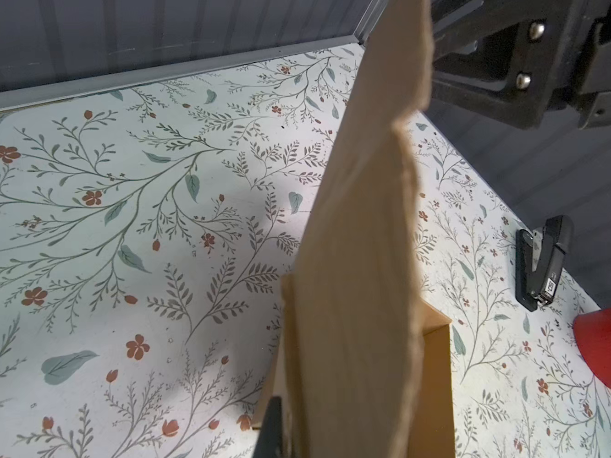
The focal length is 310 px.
Pixel (295, 163) is how far from the camera? [centimetres] Digits only. 39.9
Pixel (275, 84) is how far from the camera? [centimetres] Digits only. 45.7
Pixel (549, 441) is how far from the camera? [centimetres] Digits only. 37.1
Pixel (431, 285) is how far from the camera? [centimetres] Digits only. 40.6
